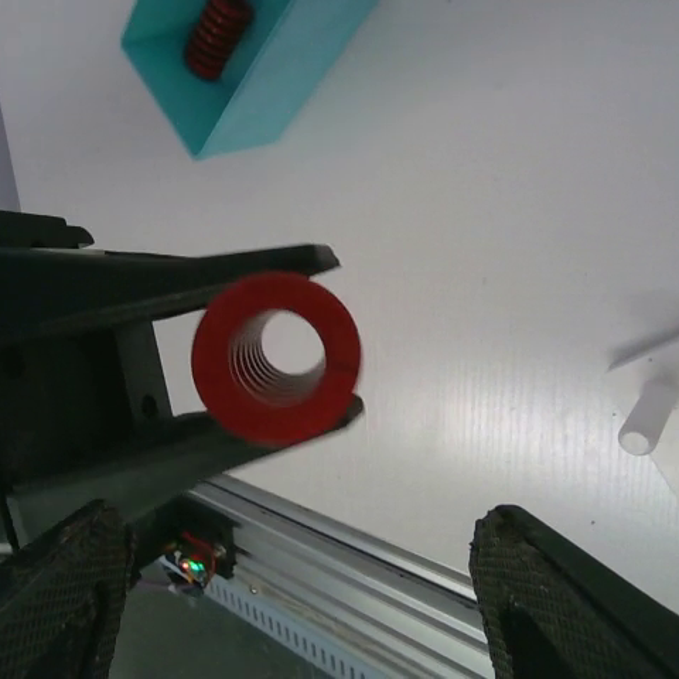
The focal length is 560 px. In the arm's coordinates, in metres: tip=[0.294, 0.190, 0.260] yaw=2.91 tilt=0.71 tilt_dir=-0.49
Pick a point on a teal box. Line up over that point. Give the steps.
Teal box: pixel (294, 38)
Going straight down, the gripper lands at: (608, 297)
Gap right in the image ~ -0.159 m
Gap up in the image ~ 0.131 m
Image right, in the arm's axes = (cos(yaw), sin(yaw)) = (cos(2.91), sin(2.91)) = (-0.973, 0.230)
Image up, in the arm's axes = (-sin(yaw), cos(yaw)) = (-0.230, -0.973)
Move = gap right * image right + gap up * image up = -0.159 * (-0.973, 0.230) + 0.131 * (-0.230, -0.973) = (0.125, -0.164) m
Target = tip + move = (0.294, 0.190) + (0.125, -0.164) = (0.419, 0.026) m
Distance to move = sqrt(0.125**2 + (-0.164)**2) = 0.206 m
Lined up before the move (within 0.02 m)? 0.206 >= 0.02, so no
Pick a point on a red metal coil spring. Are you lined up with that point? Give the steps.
Red metal coil spring: pixel (222, 36)
Going straight down, the gripper lands at: (608, 297)
Gap right in the image ~ -0.242 m
Gap up in the image ~ 0.149 m
Image right, in the arm's axes = (cos(yaw), sin(yaw)) = (cos(2.91), sin(2.91)) = (-0.973, 0.230)
Image up, in the arm's axes = (-sin(yaw), cos(yaw)) = (-0.230, -0.973)
Move = gap right * image right + gap up * image up = -0.242 * (-0.973, 0.230) + 0.149 * (-0.230, -0.973) = (0.201, -0.201) m
Target = tip + move = (0.294, 0.190) + (0.201, -0.201) = (0.495, -0.011) m
Distance to move = sqrt(0.201**2 + (-0.201)**2) = 0.284 m
Lined up (within 0.02 m)? 0.284 >= 0.02, so no
